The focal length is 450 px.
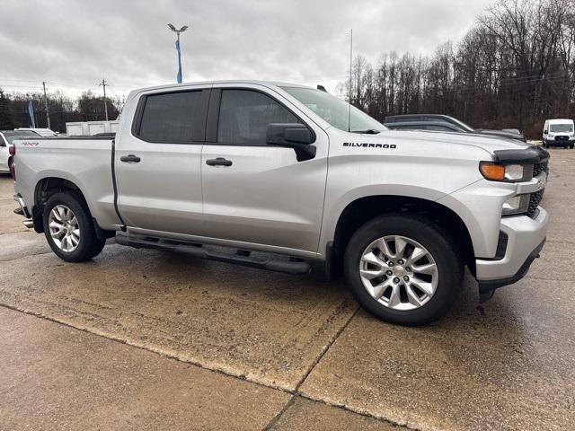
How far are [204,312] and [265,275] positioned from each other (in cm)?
109

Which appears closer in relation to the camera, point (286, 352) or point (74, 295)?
point (286, 352)

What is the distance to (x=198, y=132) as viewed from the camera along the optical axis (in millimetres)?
4121

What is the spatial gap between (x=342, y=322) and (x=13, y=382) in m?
2.27

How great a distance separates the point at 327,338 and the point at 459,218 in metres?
1.28

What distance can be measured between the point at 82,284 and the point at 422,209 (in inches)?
133

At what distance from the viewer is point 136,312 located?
378 centimetres

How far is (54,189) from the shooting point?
5.32 m

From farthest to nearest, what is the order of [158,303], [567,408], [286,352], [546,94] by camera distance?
[546,94] → [158,303] → [286,352] → [567,408]

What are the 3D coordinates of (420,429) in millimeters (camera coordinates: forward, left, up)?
(2266, -671, -1086)

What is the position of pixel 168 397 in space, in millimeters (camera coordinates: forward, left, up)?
(2586, 688, -1052)

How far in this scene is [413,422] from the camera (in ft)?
7.61

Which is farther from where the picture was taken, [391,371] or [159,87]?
[159,87]

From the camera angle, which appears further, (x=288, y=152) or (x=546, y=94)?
(x=546, y=94)

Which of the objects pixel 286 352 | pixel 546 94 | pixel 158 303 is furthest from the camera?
pixel 546 94

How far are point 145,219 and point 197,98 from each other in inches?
51.8

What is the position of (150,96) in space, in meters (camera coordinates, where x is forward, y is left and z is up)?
(4.58, 1.40, 1.22)

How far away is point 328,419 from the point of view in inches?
93.2

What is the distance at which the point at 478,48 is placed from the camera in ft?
220

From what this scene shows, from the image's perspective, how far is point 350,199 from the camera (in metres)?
3.38

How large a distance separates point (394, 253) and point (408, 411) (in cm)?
124

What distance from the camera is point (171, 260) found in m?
5.35

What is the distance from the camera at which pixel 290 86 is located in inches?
160
